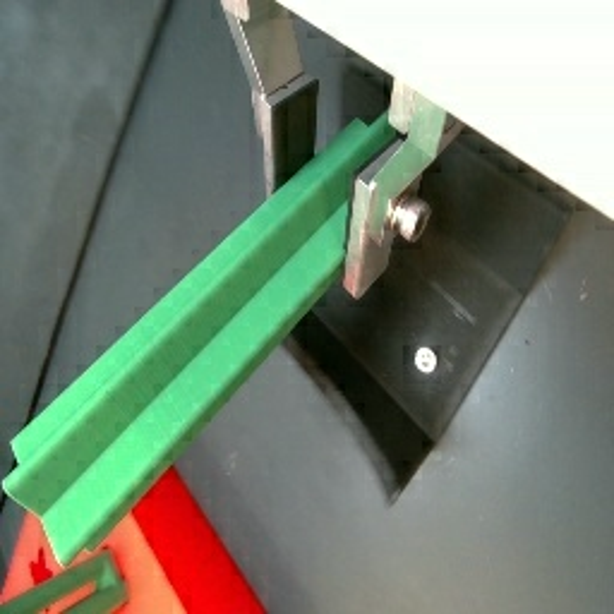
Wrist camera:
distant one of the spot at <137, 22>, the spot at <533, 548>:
the spot at <137, 22>
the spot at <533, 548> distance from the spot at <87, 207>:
39.6 centimeters
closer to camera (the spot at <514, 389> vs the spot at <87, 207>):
the spot at <514, 389>
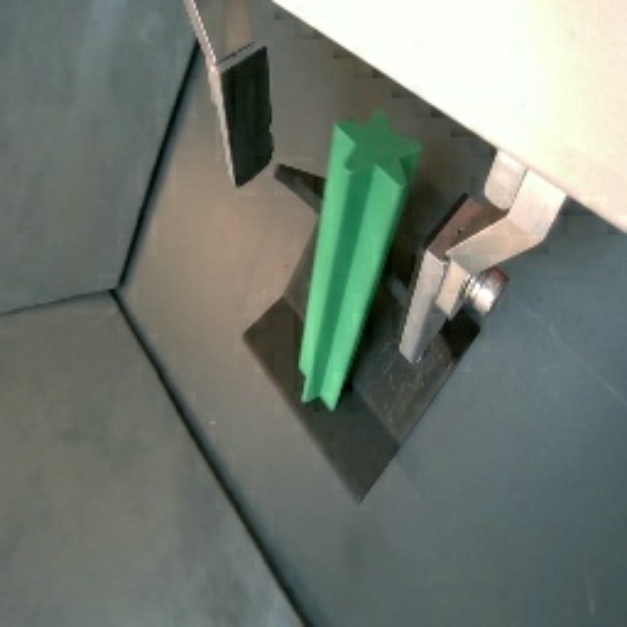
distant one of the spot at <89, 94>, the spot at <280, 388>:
the spot at <89, 94>
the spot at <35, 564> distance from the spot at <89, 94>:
31.1 centimeters
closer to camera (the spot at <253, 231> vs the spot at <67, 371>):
the spot at <253, 231>
